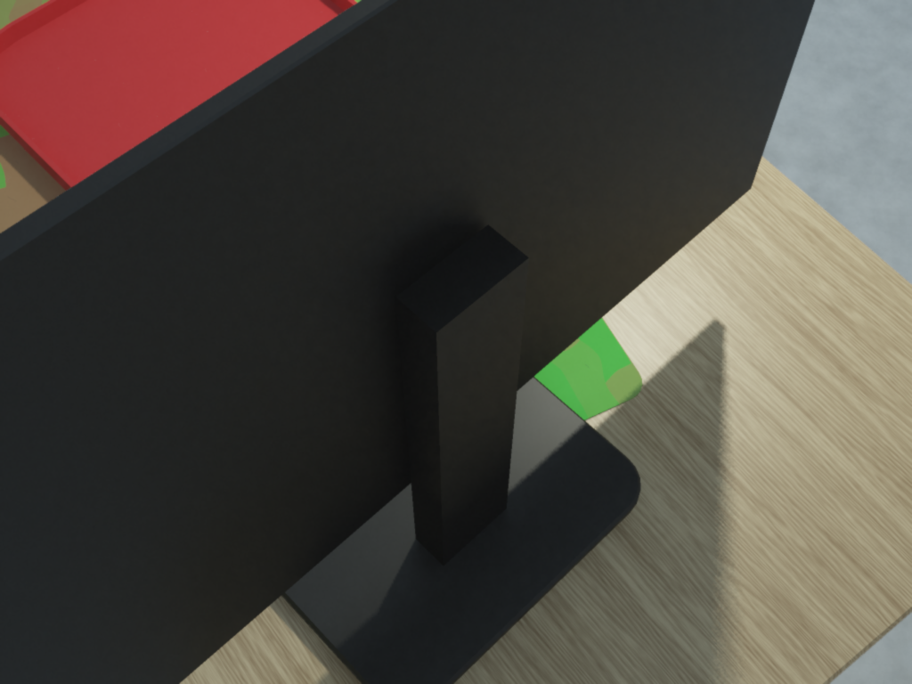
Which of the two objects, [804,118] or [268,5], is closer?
[268,5]

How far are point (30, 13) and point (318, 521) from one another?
0.581 m

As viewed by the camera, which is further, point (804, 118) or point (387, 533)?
point (804, 118)

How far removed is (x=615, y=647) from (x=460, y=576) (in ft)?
0.335

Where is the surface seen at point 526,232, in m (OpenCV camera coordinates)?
(0.033, -0.052, 0.545)

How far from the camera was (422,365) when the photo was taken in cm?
51.4

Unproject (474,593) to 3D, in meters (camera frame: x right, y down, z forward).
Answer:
(0.011, 0.152, 0.698)

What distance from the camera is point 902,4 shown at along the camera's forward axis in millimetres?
2075

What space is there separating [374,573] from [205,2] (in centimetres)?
53.4

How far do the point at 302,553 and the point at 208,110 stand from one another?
0.319 m

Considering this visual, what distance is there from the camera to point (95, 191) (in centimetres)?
32.0

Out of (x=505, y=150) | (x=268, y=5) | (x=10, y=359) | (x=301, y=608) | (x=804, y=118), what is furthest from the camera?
(x=804, y=118)

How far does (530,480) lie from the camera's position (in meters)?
0.737

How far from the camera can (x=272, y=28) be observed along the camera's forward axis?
960 mm

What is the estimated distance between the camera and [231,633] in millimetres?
600

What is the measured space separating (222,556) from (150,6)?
60.5cm

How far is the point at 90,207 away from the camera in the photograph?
0.321 metres

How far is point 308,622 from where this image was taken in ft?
2.266

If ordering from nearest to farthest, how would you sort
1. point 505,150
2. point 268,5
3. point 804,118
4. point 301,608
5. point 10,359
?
point 10,359 → point 505,150 → point 301,608 → point 268,5 → point 804,118

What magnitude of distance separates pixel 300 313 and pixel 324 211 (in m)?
0.050

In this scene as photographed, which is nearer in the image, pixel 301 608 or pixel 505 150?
pixel 505 150

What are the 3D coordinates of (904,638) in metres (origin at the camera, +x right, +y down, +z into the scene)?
(0.572, 0.378, 1.470)

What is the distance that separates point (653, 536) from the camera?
72.9 centimetres
